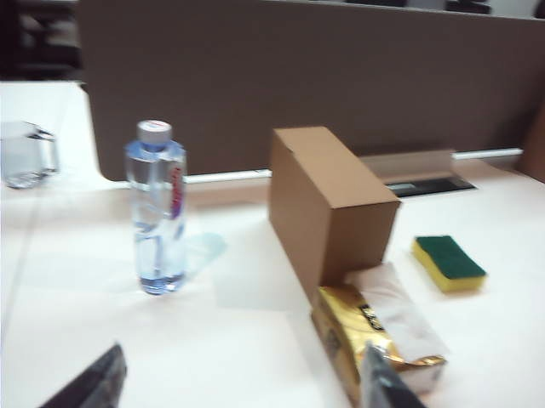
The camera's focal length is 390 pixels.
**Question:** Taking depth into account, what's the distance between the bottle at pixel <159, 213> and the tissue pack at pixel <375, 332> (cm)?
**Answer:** 28.3

